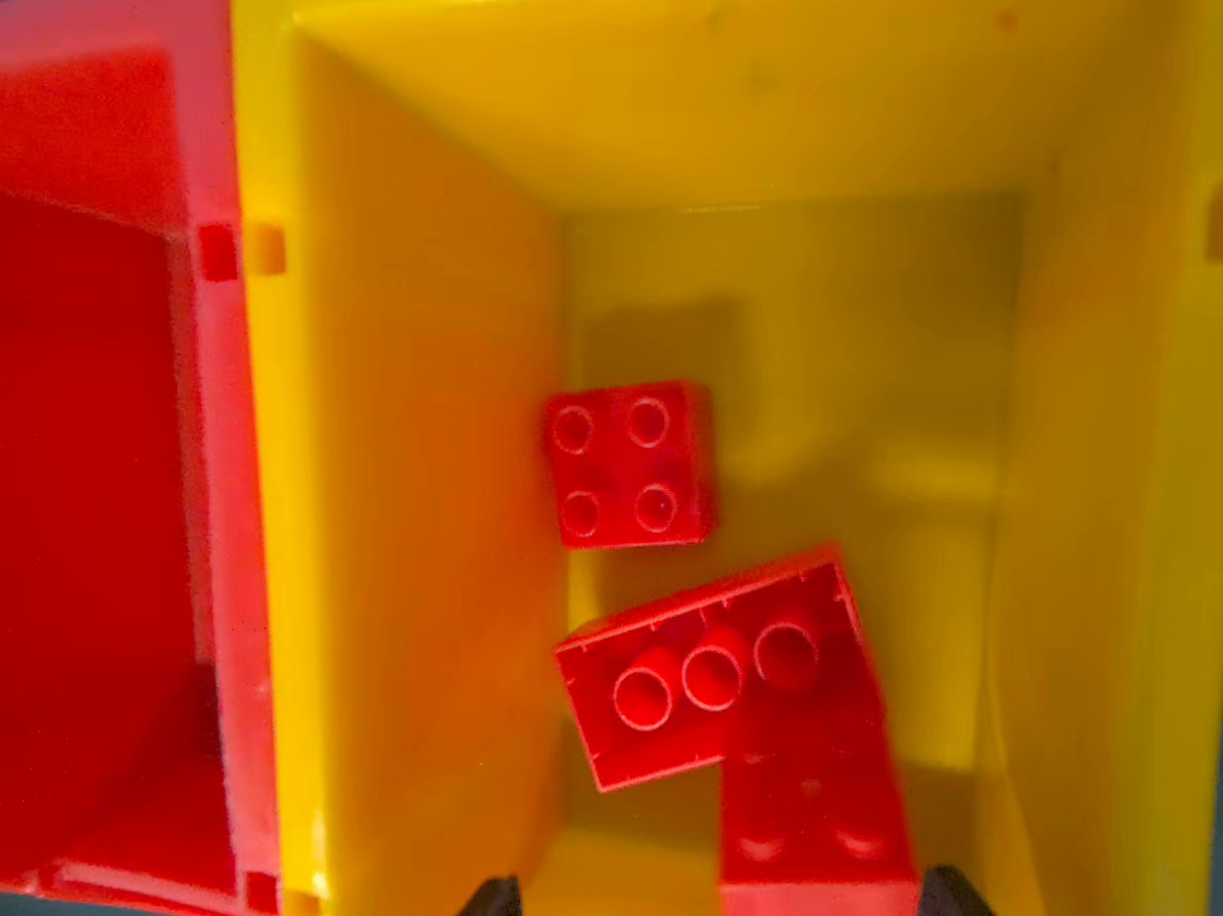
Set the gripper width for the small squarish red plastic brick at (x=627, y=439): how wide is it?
I'd say 0.034 meters.
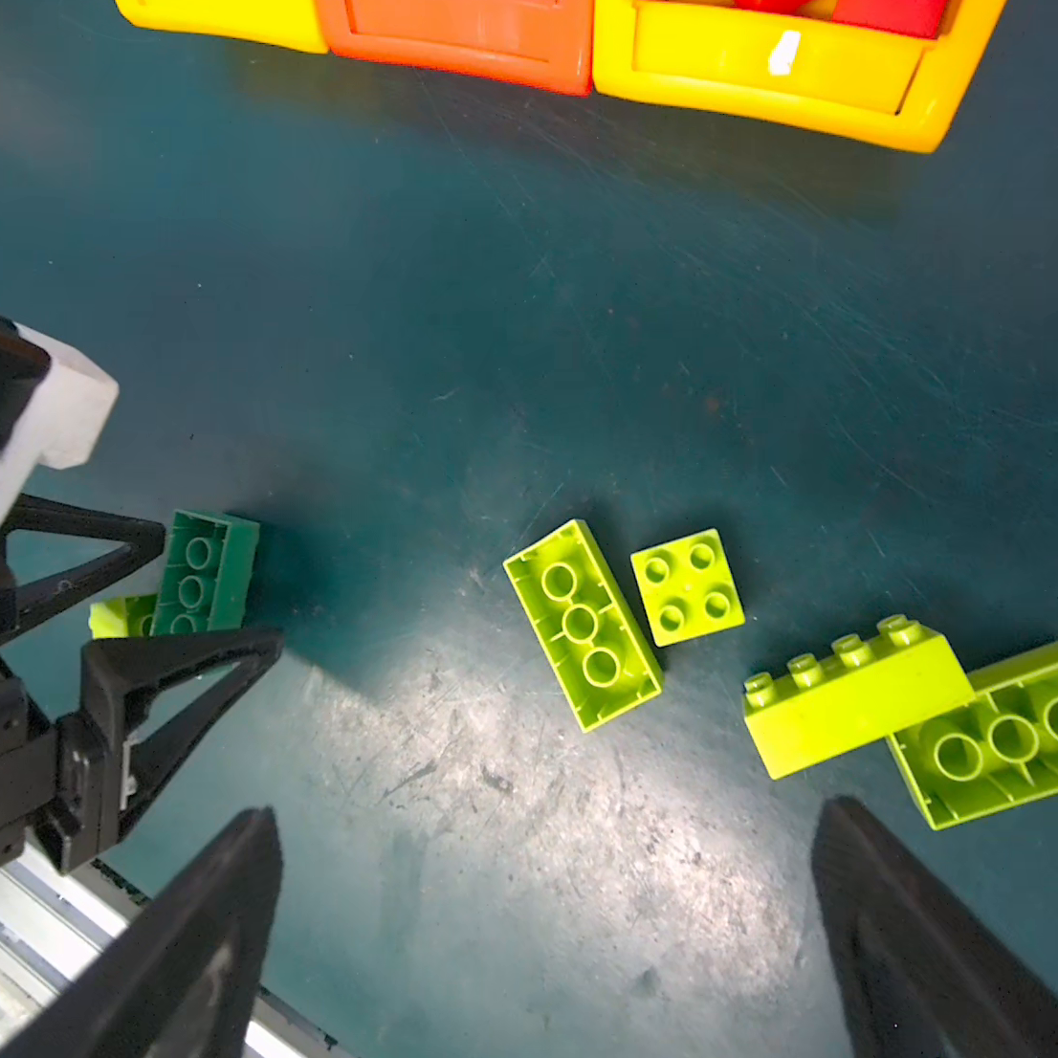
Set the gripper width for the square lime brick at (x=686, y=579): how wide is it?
I'd say 0.032 meters.
